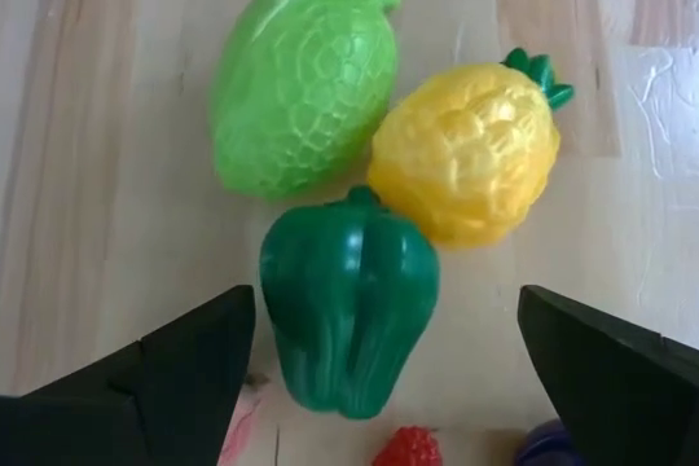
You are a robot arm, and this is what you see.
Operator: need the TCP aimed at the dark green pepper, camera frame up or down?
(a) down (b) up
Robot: (b)
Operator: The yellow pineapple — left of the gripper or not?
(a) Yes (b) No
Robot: (b)
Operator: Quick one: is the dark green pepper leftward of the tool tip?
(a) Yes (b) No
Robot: (a)
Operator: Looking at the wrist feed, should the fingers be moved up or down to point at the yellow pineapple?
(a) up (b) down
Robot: (a)
